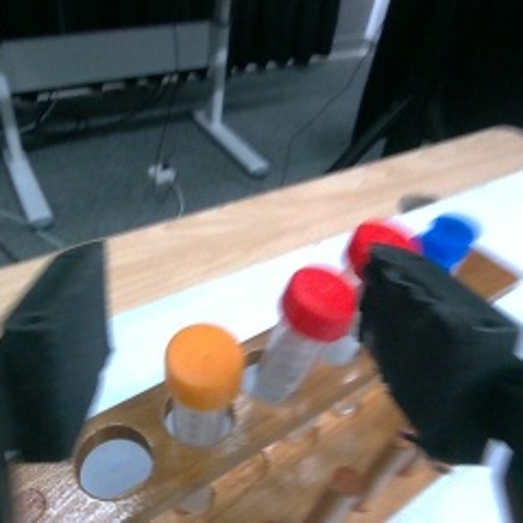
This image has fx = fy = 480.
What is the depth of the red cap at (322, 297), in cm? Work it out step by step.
True size ≈ 2.0 cm
Edges: (304, 334), (334, 274)
Size in pixels = sqrt((334 - 304)^2 + (334 - 274)^2) = 67 px
Depth = focal length * true size / size in pixels = 480 * 2.0 / 67 = 14.3 cm
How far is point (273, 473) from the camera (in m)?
0.210
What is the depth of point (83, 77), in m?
1.538
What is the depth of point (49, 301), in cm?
7.8
